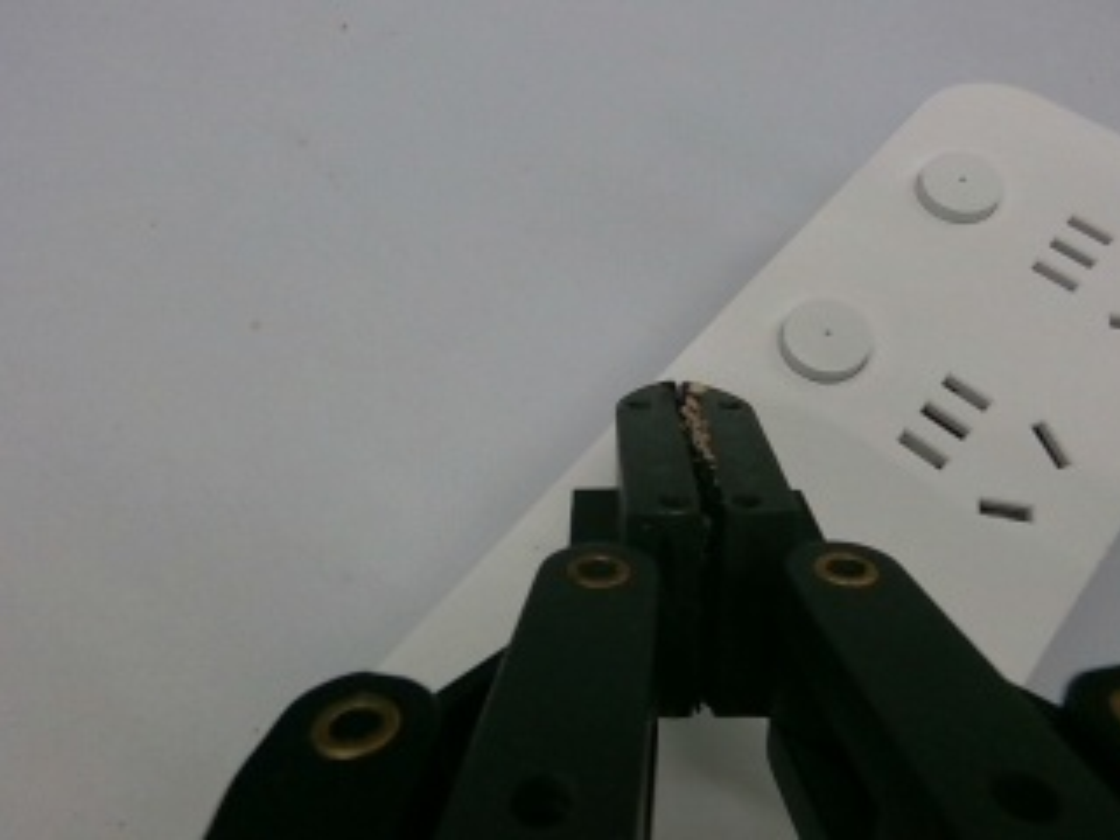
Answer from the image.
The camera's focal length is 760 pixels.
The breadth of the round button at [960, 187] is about 15 mm.
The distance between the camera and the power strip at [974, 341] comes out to 125 mm.
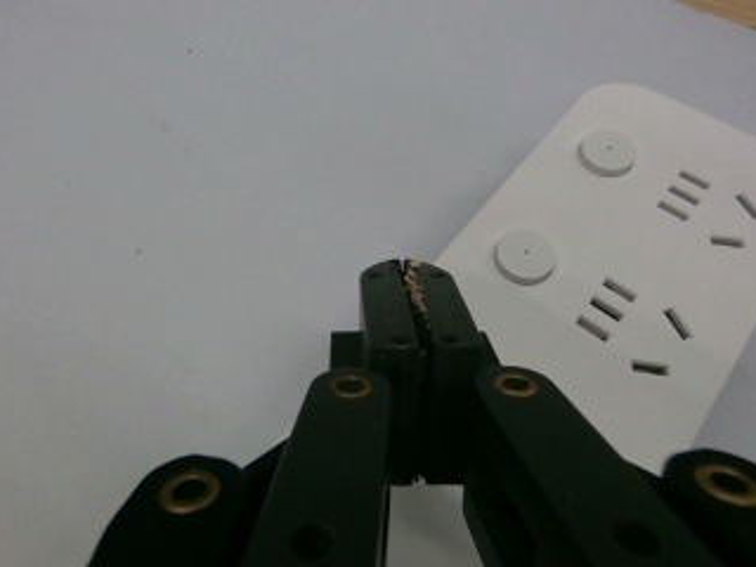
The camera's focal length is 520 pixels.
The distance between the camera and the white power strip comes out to 127 mm.
